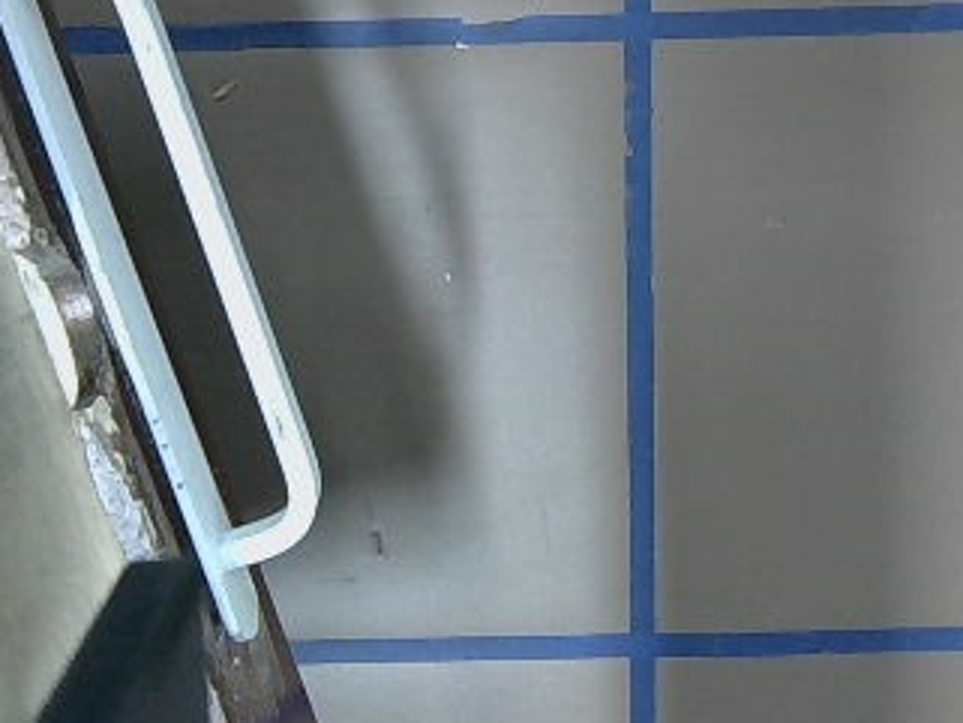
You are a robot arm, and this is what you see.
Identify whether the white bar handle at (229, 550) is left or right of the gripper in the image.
left

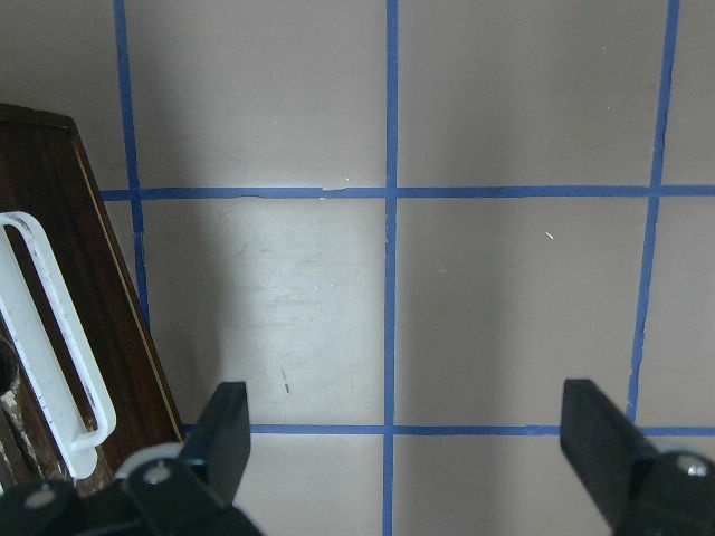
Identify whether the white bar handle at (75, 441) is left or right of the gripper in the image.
left

